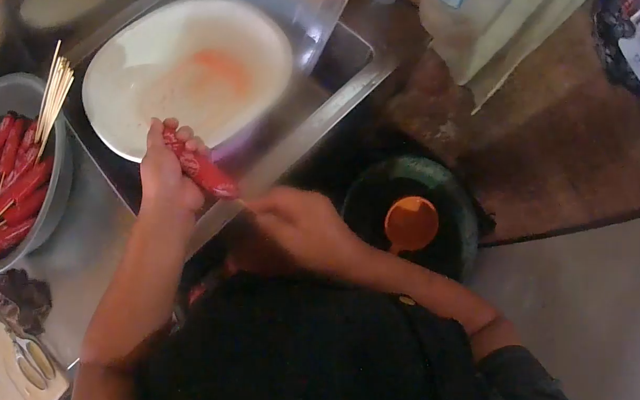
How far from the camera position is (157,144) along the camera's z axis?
0.315m

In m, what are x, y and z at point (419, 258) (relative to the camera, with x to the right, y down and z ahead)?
(0.333, 0.192, 1.025)

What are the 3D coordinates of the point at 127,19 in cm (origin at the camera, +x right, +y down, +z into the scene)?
(-36.2, -35.7, 47.7)

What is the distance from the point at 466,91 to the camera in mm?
703

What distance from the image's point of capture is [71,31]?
44.0 centimetres

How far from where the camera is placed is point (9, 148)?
338 mm

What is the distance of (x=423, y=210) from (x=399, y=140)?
0.768ft

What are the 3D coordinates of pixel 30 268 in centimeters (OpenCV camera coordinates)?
(-47.8, 12.6, 37.4)

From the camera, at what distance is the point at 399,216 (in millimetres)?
997

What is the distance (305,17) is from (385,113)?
1.413 feet

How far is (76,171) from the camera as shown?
1.312ft

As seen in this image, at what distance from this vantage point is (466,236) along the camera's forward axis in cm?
92.0

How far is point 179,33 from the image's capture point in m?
0.506

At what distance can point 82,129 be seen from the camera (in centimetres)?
42.4
